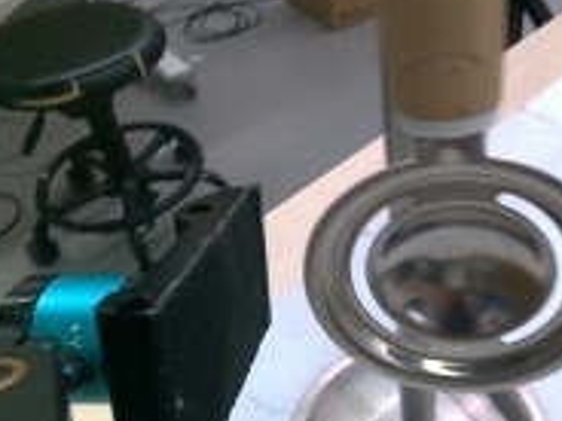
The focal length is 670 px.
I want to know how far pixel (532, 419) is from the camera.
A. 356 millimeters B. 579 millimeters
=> A. 356 millimeters
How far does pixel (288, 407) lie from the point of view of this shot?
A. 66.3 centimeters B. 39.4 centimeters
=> B. 39.4 centimeters
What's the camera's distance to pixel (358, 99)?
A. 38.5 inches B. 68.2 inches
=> B. 68.2 inches
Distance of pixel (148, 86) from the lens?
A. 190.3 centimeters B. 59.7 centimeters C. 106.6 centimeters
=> A. 190.3 centimeters
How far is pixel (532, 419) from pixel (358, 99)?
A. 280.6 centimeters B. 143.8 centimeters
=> B. 143.8 centimeters
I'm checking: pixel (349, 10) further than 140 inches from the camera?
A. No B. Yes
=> A. No
